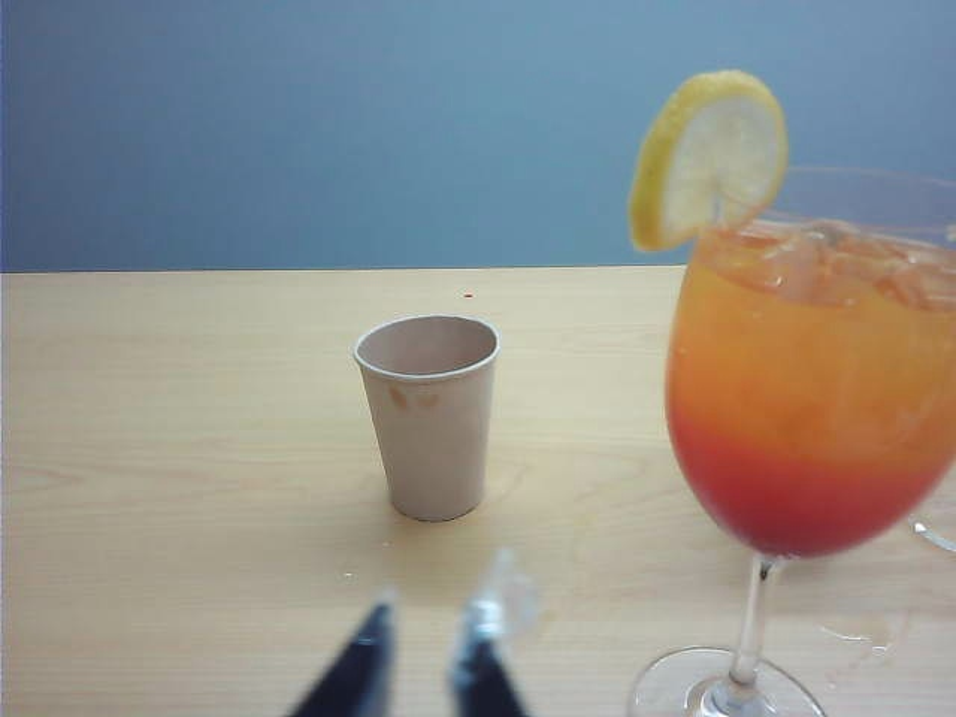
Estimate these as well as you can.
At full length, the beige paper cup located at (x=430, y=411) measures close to 11.0cm.
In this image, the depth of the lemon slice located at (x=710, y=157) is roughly 16.9cm.
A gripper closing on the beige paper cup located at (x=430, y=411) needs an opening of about 6.1cm.
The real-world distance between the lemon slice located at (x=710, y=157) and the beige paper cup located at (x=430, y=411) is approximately 19.1cm.
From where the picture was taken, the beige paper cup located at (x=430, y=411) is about 32.4cm away.
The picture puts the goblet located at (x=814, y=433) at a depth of 15.6cm.
